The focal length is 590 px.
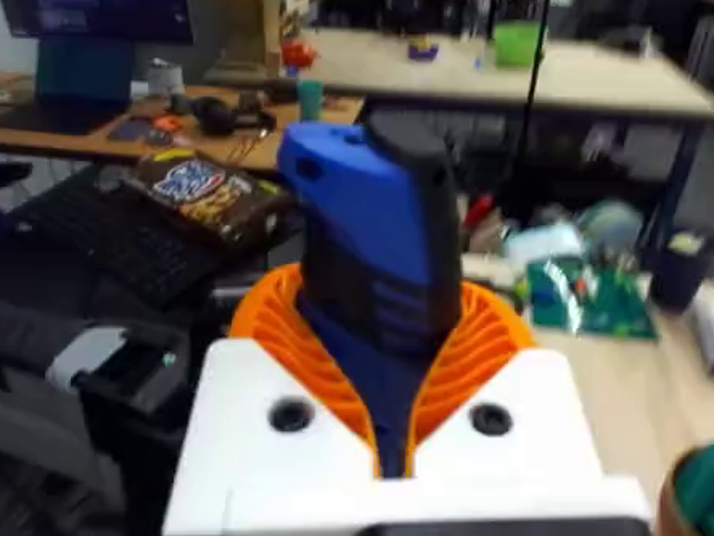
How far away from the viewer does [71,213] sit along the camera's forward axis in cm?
103.0

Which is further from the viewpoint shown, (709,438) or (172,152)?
(172,152)

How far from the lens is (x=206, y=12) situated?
7.408 ft

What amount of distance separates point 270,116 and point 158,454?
145.4cm

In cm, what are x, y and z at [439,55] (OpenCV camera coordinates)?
(36.3, -93.1, 255.7)

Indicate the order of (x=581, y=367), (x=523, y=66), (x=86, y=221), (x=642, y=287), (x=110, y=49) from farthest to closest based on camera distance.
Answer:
(x=523, y=66) → (x=110, y=49) → (x=86, y=221) → (x=642, y=287) → (x=581, y=367)

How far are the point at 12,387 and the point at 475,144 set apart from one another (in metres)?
2.84

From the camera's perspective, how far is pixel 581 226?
1.11 metres

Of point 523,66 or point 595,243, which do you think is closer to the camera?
point 595,243

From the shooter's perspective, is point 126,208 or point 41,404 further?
point 126,208

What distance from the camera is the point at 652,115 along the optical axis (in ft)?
6.57

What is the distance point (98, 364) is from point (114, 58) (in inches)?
66.79

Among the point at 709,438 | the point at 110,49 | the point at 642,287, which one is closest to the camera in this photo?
the point at 709,438

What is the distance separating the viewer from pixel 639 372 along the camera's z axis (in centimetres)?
68.4

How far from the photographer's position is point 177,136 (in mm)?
1601

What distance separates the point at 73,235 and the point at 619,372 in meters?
0.84

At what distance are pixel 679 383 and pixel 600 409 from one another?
0.379 ft

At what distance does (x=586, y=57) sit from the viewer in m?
2.60

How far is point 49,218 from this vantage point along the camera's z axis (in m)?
1.02

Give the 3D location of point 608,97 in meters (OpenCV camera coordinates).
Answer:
(0.898, -0.609, 2.067)

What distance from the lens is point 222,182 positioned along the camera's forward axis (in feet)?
3.18

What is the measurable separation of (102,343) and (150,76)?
5.487ft

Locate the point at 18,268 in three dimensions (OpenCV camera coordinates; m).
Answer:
(-0.950, 0.000, 1.678)
